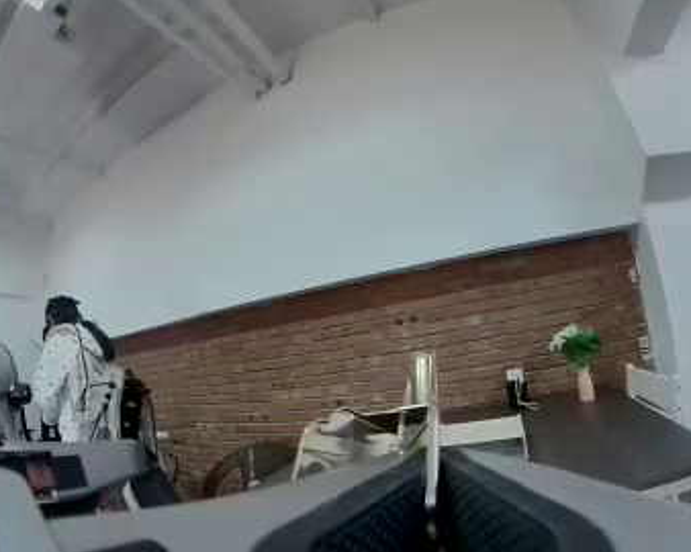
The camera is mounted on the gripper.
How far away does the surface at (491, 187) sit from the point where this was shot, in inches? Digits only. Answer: 46.4
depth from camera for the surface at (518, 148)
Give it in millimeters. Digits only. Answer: 1146
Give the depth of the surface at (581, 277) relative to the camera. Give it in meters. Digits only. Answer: 1.064
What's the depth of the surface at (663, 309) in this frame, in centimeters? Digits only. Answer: 76.6
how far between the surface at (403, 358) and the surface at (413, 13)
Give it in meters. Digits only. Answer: 1.975
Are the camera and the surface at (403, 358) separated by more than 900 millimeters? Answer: Yes.
